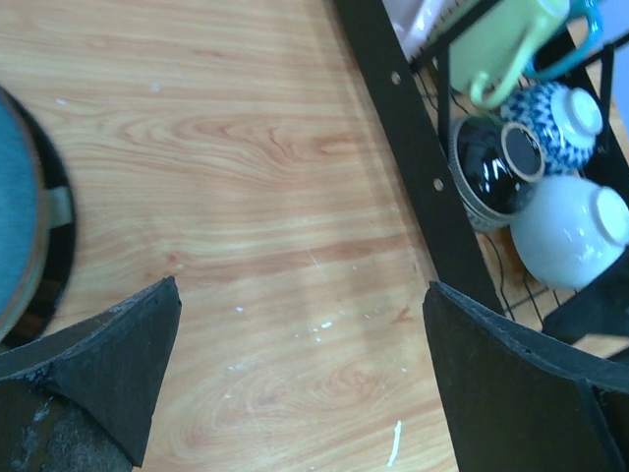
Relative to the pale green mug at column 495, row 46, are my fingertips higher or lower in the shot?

lower

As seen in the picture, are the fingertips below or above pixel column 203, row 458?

above

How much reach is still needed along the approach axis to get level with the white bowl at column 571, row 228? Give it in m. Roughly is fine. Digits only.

0.17

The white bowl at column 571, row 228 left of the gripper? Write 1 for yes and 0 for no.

0

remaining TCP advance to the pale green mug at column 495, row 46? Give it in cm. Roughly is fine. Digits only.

31

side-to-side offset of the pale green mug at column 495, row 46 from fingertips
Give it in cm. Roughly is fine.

right 18

